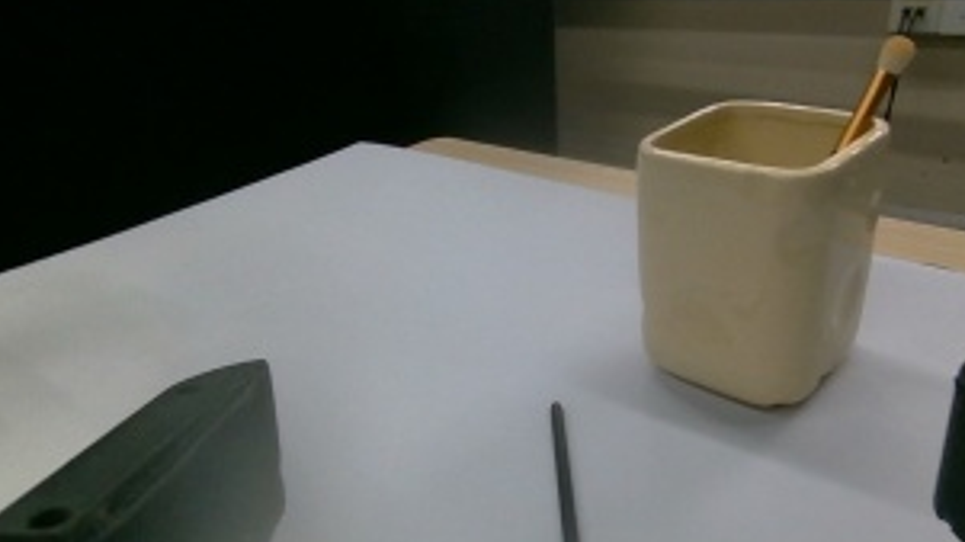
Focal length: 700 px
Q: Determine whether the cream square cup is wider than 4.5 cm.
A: Yes.
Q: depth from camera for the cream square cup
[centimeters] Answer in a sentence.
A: That's 24.9 cm.
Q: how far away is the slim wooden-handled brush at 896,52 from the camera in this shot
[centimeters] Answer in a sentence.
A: It's 26.9 cm away.
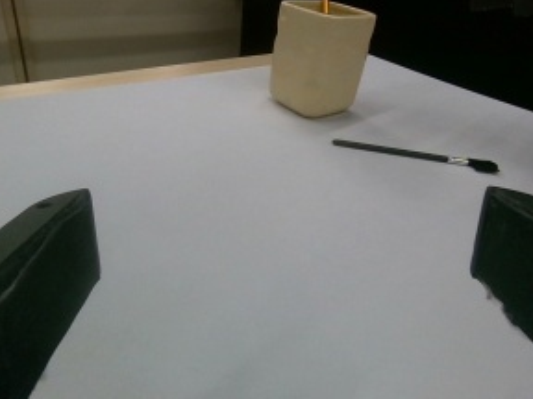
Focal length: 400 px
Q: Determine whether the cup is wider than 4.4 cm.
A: Yes.
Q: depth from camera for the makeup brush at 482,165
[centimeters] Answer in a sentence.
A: That's 38.9 cm.
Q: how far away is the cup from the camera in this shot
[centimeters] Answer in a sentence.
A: It's 39.4 cm away.
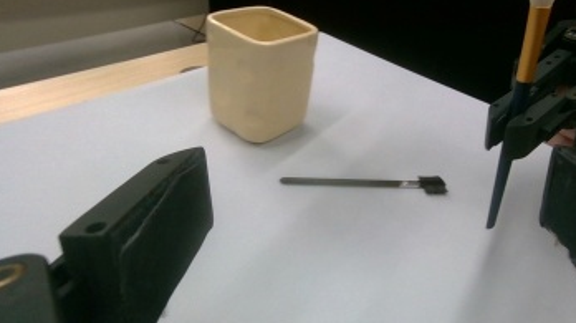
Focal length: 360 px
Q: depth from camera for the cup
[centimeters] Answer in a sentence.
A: That's 31.8 cm.
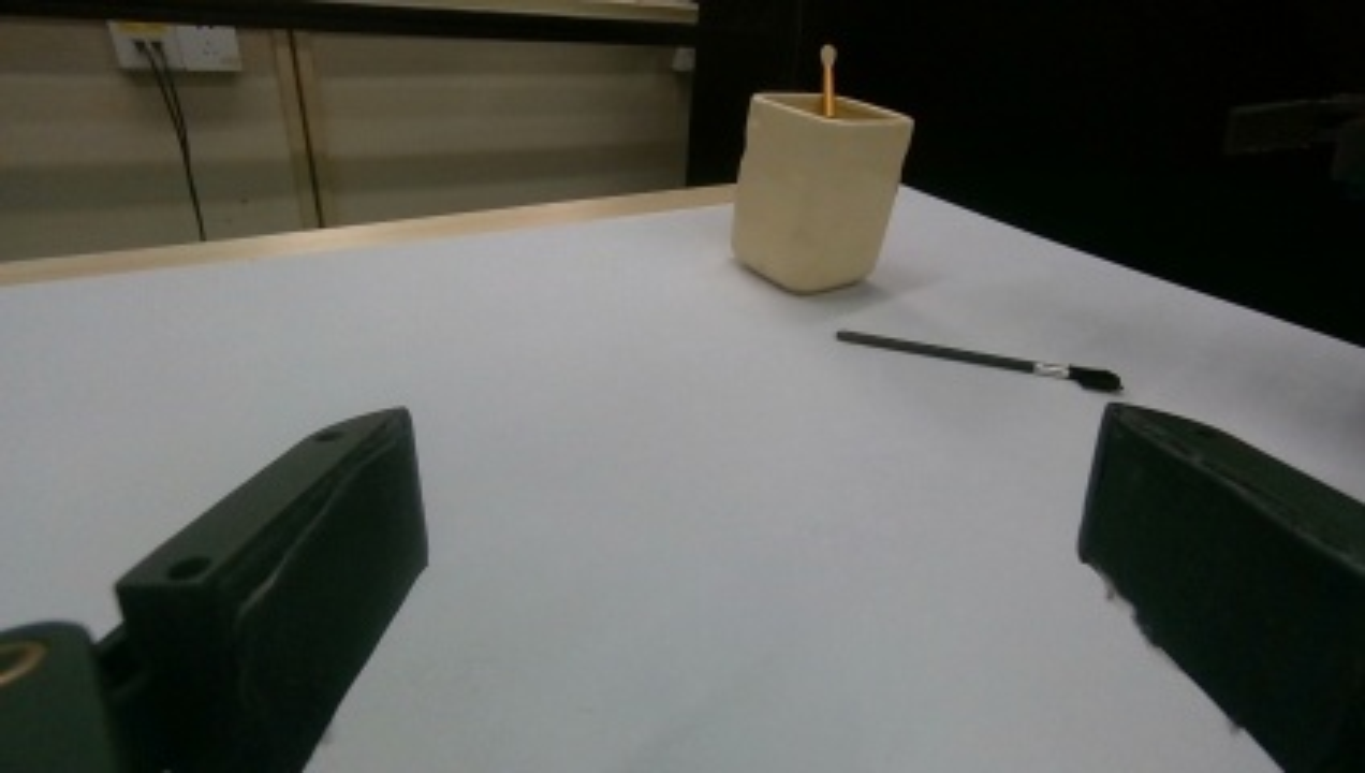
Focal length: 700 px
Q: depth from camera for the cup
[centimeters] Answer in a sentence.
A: That's 40.2 cm.
